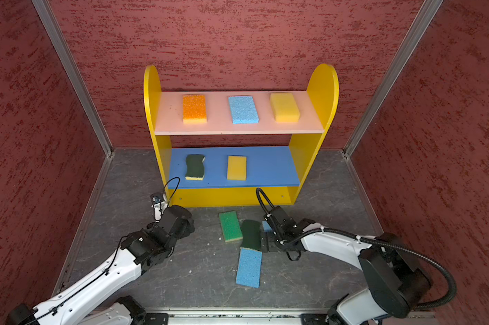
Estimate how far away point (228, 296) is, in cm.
82.1
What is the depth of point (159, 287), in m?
0.839
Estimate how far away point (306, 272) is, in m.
0.876
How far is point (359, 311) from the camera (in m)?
0.585
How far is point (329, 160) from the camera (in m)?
1.204
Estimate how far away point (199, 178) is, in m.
0.929
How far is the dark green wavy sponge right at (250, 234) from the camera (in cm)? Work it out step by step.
Edges: (250, 220), (250, 248)
Real span ≈ 11.2 cm
Span in pixels = 248 - 220 = 28 px
Focal length ≈ 250 px
Depth = focal length * real span / span in pixels = 250 * 11.2 / 28 = 100.0 cm
